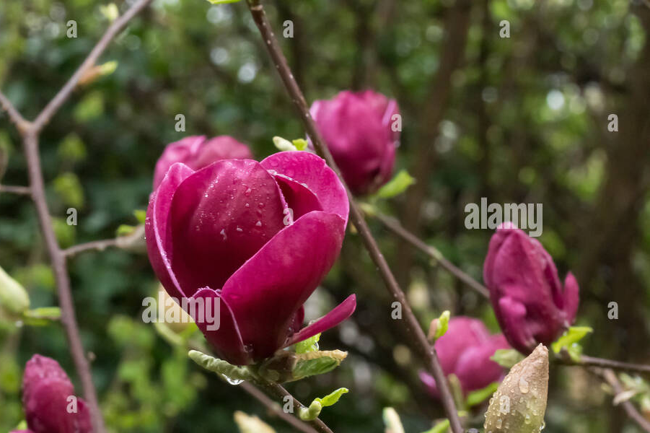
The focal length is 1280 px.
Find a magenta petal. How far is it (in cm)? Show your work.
Position in the image: (283, 278)
Edge pixels: (242, 337), (330, 213)
Size in pixels = √((330 - 242)² + (337 - 213)²) = 152 px
True size ≈ 5.9 cm
Depth = focal length × true size / size in pixels = 1280 × 5.9 / 152 = 49.7 cm
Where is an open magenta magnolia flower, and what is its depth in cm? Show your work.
Position in the image: (249, 249)
Edge pixels: (243, 364), (252, 161)
Size in pixels = √((252 - 243)² + (364 - 161)²) = 203 px
True size ≈ 8.0 cm
Depth = focal length × true size / size in pixels = 1280 × 8.0 / 203 = 50.4 cm
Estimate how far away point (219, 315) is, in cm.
50.3
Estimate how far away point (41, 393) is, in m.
0.694
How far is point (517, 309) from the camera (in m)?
0.685
